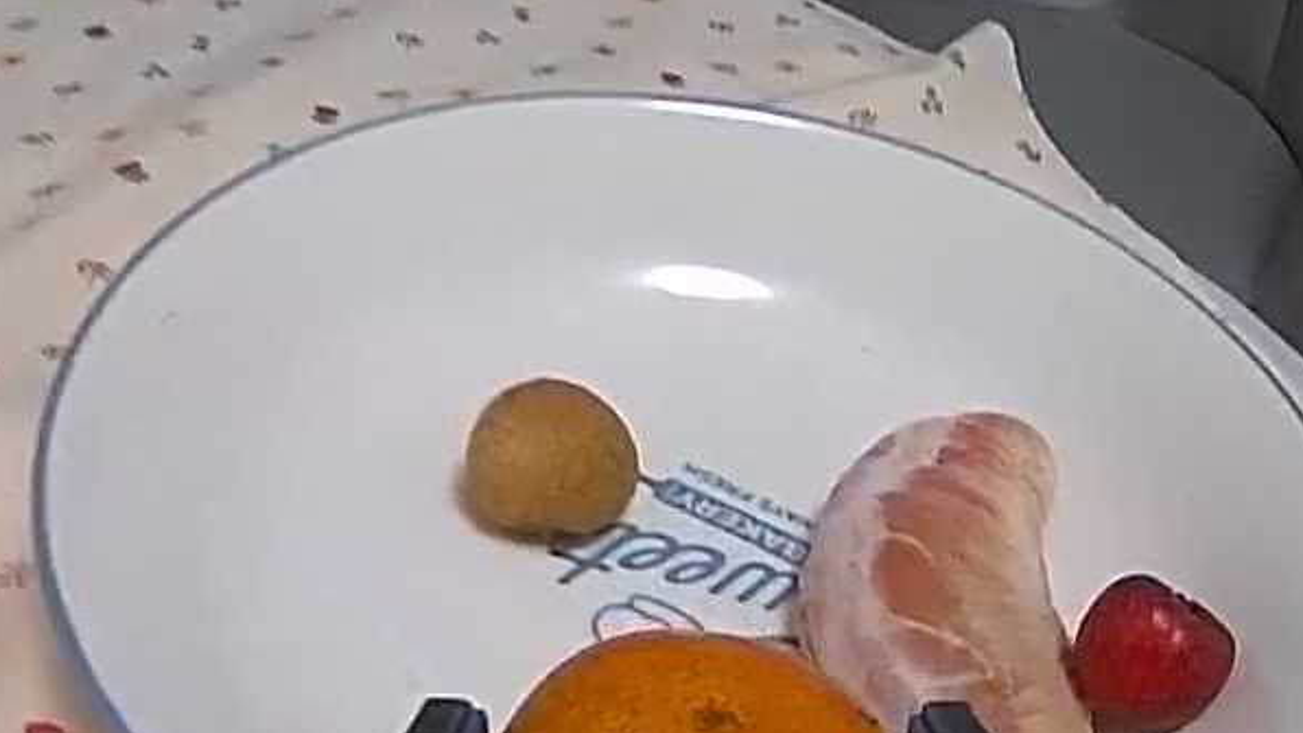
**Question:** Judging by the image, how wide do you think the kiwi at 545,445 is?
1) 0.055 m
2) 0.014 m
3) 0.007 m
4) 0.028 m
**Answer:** 4) 0.028 m

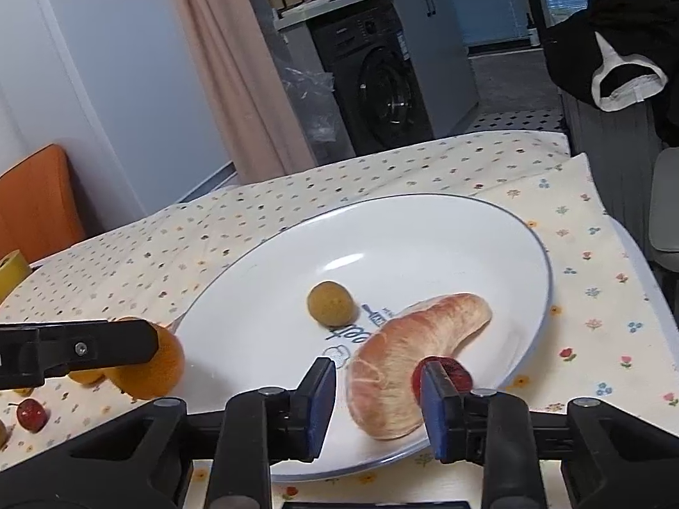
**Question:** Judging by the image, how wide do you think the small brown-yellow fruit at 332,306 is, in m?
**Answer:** 0.029 m

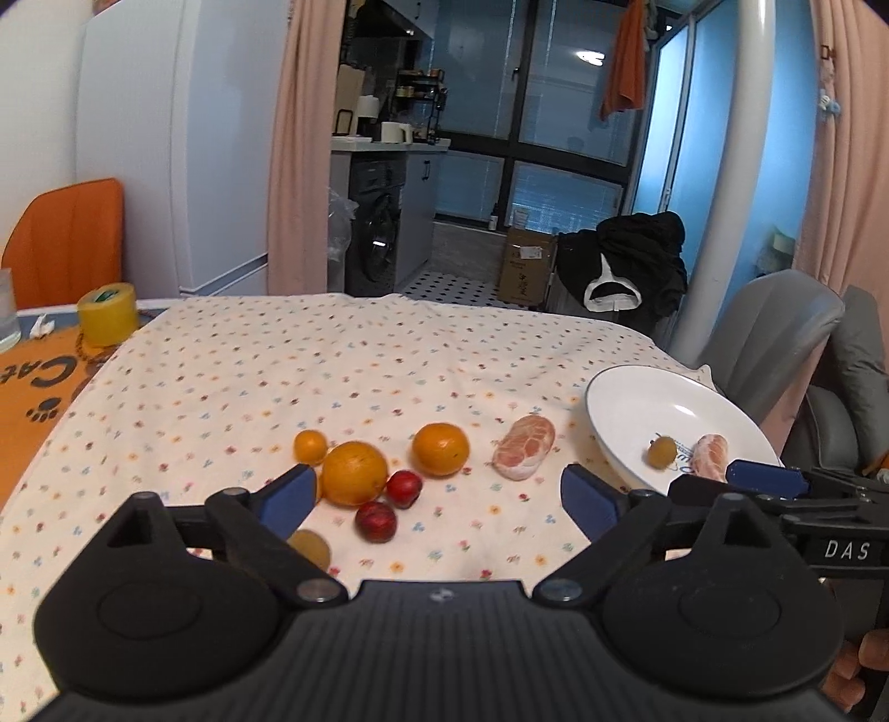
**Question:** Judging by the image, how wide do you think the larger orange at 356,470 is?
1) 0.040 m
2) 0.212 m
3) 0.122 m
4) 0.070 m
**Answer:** 1) 0.040 m

